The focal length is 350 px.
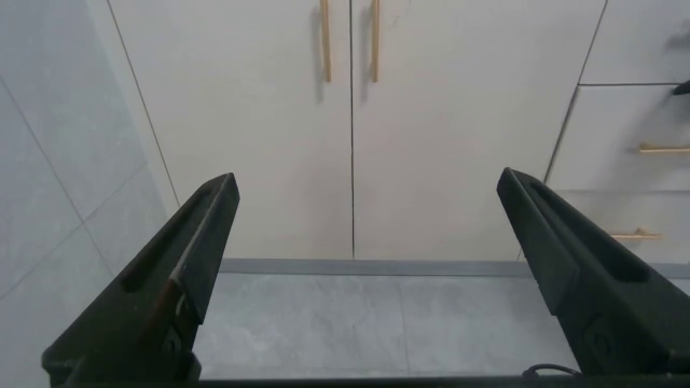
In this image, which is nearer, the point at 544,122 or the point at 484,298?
the point at 544,122

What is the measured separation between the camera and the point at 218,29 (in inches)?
23.26

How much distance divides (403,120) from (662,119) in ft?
1.648

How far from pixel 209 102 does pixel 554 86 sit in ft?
2.112

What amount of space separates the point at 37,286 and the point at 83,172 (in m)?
0.187

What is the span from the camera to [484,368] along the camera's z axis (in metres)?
0.805

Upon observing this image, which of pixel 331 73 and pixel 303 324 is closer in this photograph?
pixel 331 73

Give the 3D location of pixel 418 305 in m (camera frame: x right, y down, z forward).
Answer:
(0.202, 0.285, 0.936)

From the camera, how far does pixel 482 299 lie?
0.939 meters

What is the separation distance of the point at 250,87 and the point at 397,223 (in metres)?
0.445

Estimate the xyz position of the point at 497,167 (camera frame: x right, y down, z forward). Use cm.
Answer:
(32.5, -6.7, 73.7)

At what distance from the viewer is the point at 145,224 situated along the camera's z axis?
0.746 meters

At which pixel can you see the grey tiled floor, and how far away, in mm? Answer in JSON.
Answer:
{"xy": [356, 323], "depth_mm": 904}

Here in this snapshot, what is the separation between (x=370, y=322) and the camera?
2.969ft

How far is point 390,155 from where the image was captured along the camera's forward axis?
73.0 centimetres

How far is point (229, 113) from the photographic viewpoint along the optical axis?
68.0 centimetres

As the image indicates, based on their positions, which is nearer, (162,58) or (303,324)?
(162,58)

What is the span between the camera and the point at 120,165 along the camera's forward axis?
664 mm
